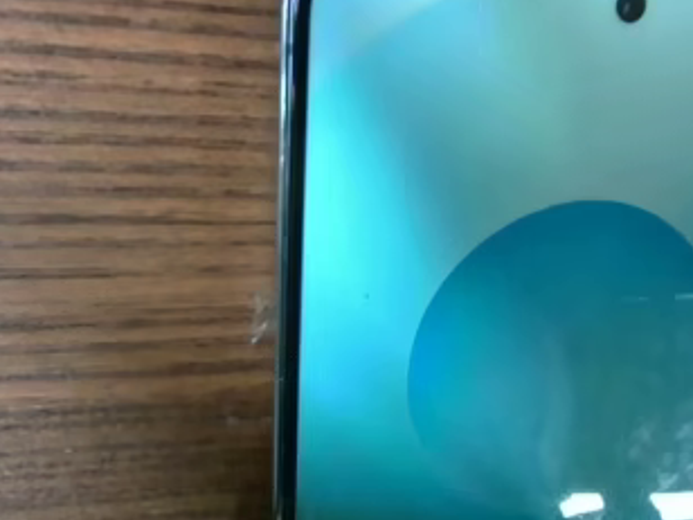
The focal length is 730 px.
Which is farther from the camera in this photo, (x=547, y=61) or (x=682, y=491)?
(x=682, y=491)

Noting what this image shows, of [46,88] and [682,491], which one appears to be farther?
[682,491]

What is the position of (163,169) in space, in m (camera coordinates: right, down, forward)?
(-0.019, -0.009, 0.080)

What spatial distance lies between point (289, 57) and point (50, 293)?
0.119 ft

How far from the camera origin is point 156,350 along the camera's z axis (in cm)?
8.6

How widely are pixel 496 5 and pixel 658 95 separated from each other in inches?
0.84

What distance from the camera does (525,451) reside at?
9.1 centimetres

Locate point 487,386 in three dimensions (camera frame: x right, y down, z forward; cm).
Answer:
(1.7, 1.5, 8.7)

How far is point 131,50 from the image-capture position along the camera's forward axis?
0.08m

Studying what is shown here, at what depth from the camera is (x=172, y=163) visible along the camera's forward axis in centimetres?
8.0

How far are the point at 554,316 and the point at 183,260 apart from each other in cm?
4.3

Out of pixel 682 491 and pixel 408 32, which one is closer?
pixel 408 32

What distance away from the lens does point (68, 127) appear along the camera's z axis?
0.254 ft

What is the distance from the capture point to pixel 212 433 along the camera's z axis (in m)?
0.09

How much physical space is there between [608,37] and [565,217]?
0.02 metres

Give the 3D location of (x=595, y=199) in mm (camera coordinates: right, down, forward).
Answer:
(28, -7, 82)

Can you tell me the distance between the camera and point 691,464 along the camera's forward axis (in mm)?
96

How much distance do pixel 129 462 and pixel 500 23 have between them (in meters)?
0.07

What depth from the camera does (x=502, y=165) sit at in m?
0.08

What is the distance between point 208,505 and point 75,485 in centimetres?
1.6

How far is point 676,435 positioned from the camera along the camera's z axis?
0.309 ft
